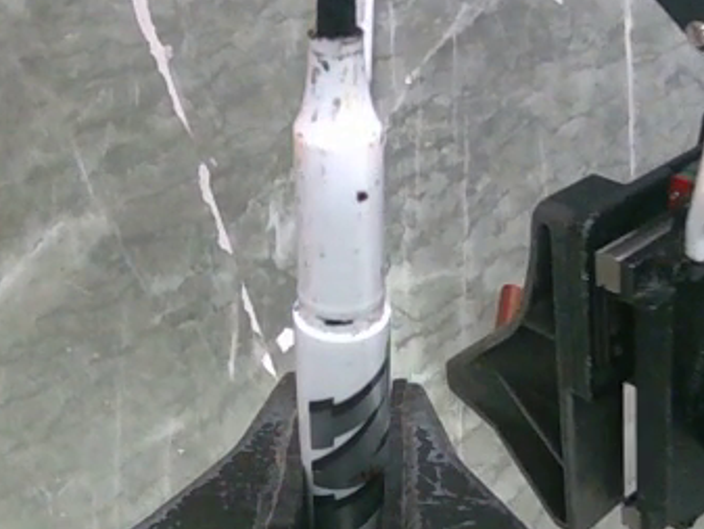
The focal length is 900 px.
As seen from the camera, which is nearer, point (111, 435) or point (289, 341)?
point (111, 435)

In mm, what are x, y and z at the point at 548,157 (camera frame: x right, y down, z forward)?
(76, -41, 347)

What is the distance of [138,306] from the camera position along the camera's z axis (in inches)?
11.27

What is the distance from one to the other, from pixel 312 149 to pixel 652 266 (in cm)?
12.7

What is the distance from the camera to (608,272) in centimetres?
19.2

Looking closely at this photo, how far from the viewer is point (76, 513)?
0.270 m

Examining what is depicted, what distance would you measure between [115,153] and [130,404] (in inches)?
3.12

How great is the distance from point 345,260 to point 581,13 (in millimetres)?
311

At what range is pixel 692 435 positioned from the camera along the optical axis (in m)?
0.211

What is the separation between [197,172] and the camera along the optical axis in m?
0.300

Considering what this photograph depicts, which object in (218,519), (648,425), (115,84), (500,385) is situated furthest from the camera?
(115,84)

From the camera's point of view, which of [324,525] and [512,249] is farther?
[512,249]

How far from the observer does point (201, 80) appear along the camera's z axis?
0.306m

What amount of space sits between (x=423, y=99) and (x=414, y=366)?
98 mm

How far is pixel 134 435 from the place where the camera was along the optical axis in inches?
10.98

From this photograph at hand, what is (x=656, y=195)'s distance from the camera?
0.655 ft

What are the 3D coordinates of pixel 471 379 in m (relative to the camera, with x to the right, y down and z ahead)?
(0.038, 0.036, 0.281)

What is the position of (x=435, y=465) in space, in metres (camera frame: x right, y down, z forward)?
(0.010, 0.023, 0.103)

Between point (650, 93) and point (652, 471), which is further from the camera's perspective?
point (650, 93)

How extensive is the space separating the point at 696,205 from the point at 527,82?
176 mm

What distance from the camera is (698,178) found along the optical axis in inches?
7.17

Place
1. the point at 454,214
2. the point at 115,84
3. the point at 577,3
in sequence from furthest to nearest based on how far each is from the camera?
1. the point at 577,3
2. the point at 454,214
3. the point at 115,84
